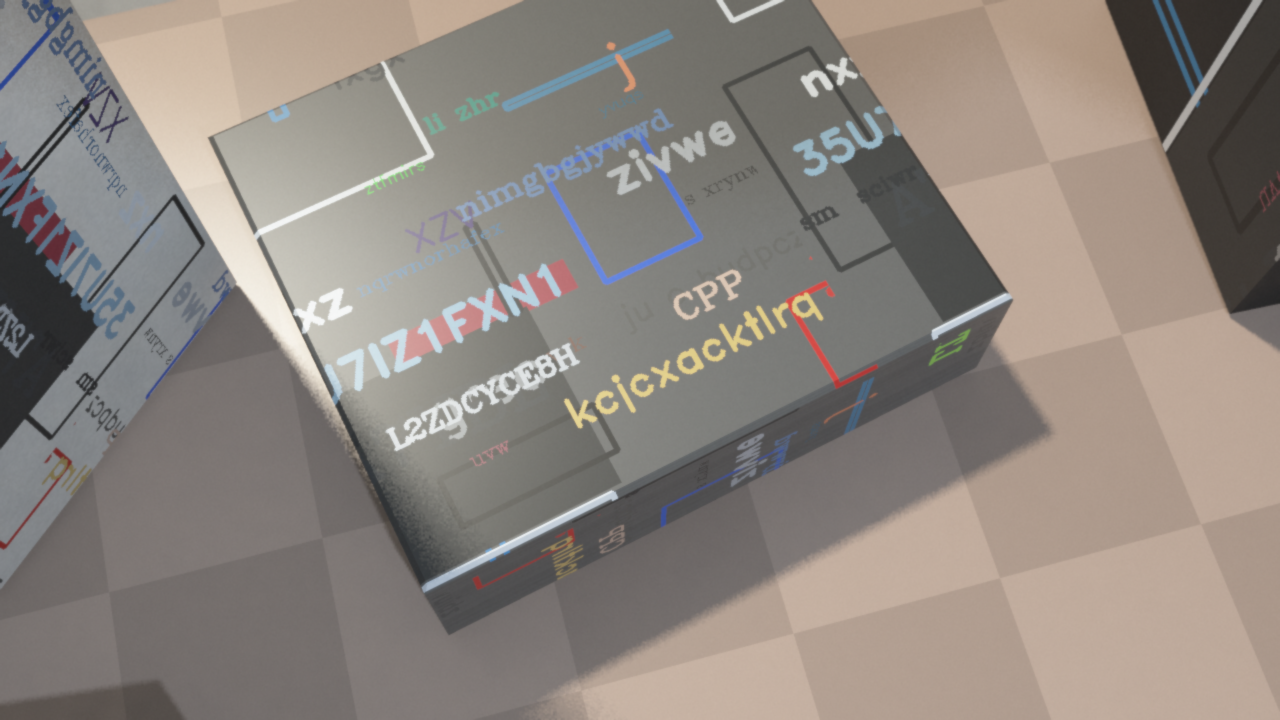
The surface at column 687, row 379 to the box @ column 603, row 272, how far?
1.9cm
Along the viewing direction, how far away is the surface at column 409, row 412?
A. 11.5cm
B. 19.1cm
B. 19.1cm
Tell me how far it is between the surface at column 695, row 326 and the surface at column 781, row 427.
1.7cm
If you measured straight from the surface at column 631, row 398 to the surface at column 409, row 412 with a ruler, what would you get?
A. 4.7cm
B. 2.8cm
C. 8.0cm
B. 2.8cm
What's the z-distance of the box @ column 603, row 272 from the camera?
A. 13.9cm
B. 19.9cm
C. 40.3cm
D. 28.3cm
B. 19.9cm
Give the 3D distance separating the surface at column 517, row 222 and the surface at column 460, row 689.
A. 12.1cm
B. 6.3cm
B. 6.3cm
